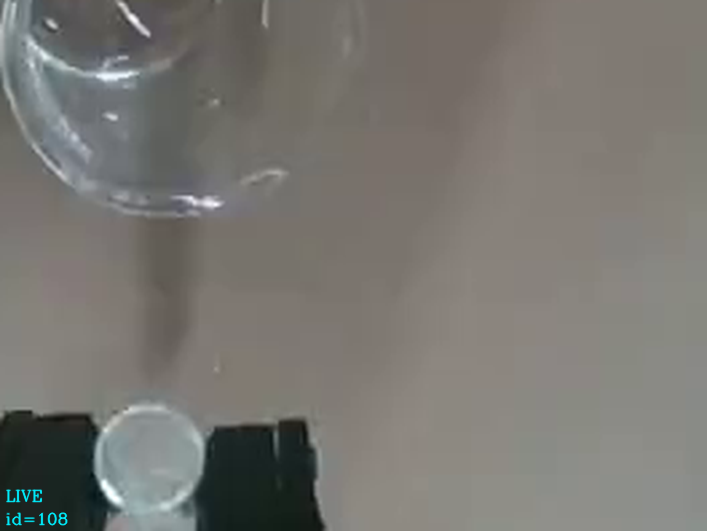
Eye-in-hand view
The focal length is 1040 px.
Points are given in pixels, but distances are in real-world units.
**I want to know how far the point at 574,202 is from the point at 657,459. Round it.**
5 inches

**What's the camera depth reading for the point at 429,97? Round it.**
14 inches

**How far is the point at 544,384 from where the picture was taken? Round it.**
17 inches

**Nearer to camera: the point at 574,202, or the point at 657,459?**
the point at 574,202

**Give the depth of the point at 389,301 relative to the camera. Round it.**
15 inches

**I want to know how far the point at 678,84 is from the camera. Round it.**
15 inches

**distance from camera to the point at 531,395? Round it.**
17 inches

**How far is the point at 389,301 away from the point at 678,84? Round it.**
5 inches

